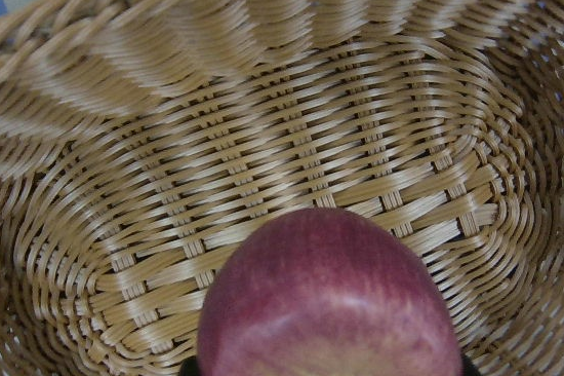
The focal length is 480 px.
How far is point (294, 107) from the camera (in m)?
0.21
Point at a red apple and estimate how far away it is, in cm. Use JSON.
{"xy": [328, 349], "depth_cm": 11.2}
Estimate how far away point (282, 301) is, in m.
0.12
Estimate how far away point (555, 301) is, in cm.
24.1
